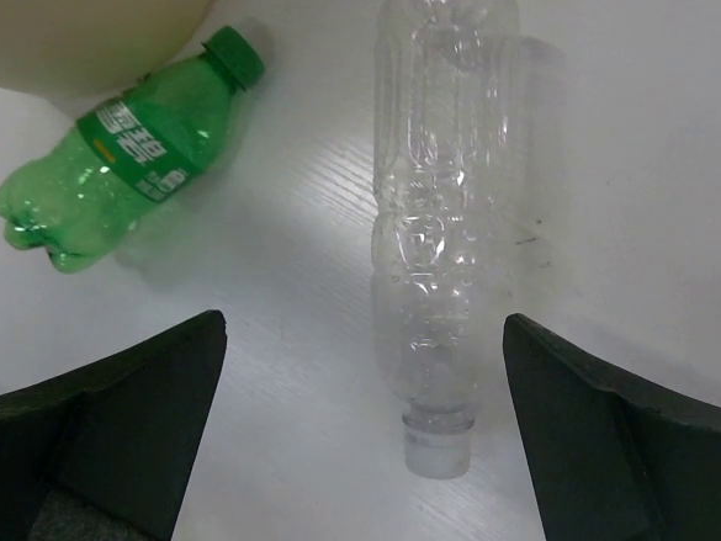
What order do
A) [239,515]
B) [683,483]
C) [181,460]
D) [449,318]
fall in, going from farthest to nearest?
1. [239,515]
2. [449,318]
3. [181,460]
4. [683,483]

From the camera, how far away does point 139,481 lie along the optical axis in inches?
3.97

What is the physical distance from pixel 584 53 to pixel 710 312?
135mm

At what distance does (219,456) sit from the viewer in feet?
0.96

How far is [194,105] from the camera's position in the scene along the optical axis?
263 millimetres

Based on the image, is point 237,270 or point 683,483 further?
point 237,270

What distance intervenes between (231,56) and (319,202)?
9.3 centimetres

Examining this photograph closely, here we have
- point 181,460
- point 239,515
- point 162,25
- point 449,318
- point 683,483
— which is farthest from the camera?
point 239,515

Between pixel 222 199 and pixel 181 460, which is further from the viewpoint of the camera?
pixel 222 199

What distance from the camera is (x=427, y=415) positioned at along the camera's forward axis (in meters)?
0.21

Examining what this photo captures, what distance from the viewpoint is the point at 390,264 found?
23.7 centimetres

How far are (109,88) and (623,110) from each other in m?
0.29

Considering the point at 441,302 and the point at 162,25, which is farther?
the point at 162,25

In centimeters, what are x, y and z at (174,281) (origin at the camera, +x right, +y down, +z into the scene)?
(-11.4, 0.7, 30.0)

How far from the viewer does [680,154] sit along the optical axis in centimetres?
21.4

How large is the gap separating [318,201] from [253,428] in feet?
0.45

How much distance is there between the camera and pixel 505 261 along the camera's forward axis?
9.44 inches

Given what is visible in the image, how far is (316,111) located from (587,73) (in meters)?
0.14

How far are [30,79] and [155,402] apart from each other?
251 mm

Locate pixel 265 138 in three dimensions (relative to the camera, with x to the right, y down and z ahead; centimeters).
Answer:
(-5.4, -7.6, 27.9)

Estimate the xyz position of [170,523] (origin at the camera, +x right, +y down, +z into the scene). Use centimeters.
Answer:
(-4.5, 6.0, 11.6)

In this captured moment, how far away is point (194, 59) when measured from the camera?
266 millimetres

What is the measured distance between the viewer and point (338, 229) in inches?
10.50
